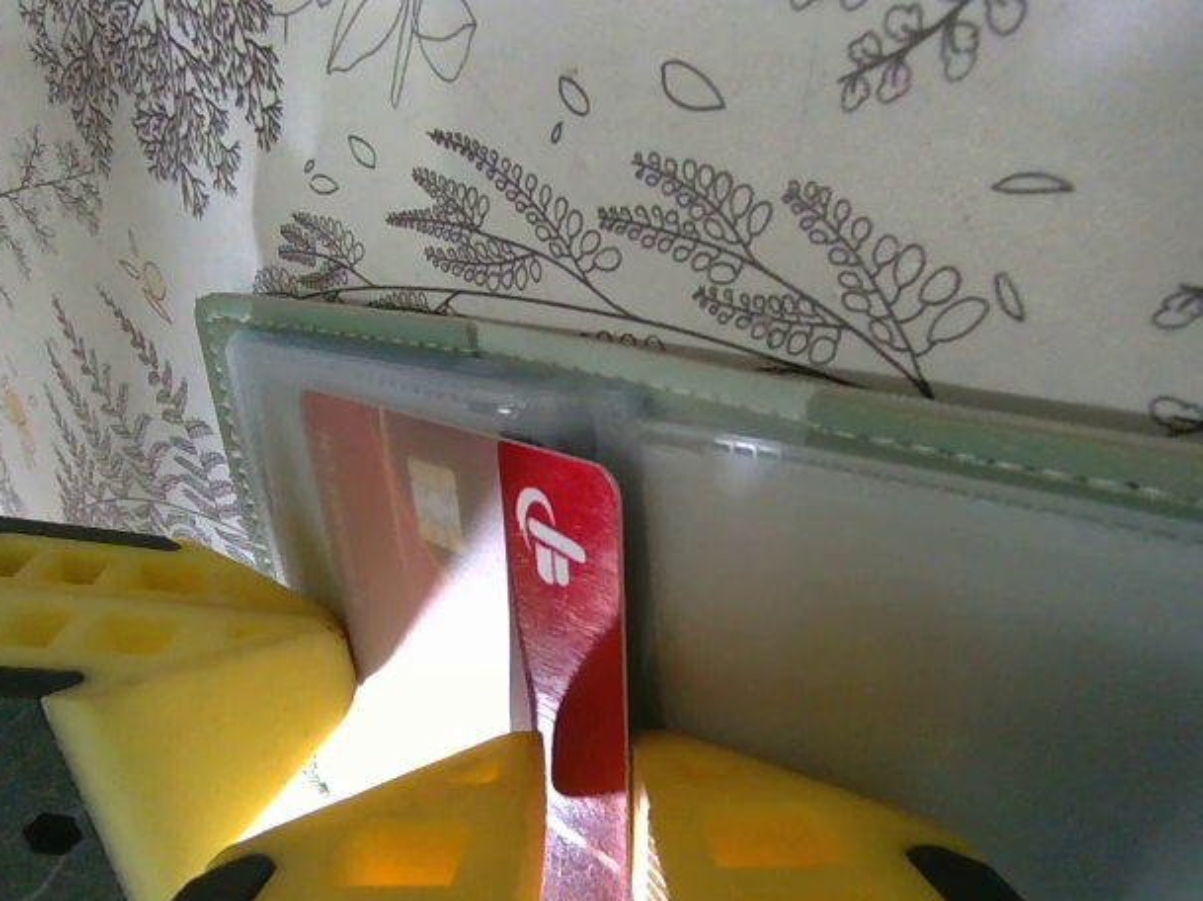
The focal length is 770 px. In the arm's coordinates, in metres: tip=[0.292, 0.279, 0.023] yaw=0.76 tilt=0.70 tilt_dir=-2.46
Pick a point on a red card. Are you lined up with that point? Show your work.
Red card: at (561, 573)
Going straight down, the gripper lands at: (586, 767)
Offset right in the image ≈ -0.002 m
Offset up in the image ≈ 0.027 m
Image right, in the arm's axes = (cos(yaw), sin(yaw)) = (cos(0.76), sin(0.76)) = (0.725, 0.689)
Image up, in the arm's axes = (-sin(yaw), cos(yaw)) = (-0.689, 0.725)
Move = offset right × image right + offset up × image up = -0.002 × (0.725, 0.689) + 0.027 × (-0.689, 0.725) = (-0.020, 0.018) m
Target = tip + move = (0.292, 0.279) + (-0.020, 0.018) = (0.272, 0.297) m
Length of the move = √((-0.020)² + 0.018²) = 0.027 m
Lined up (within 0.02 m)? 0.027 ≥ 0.02, so no
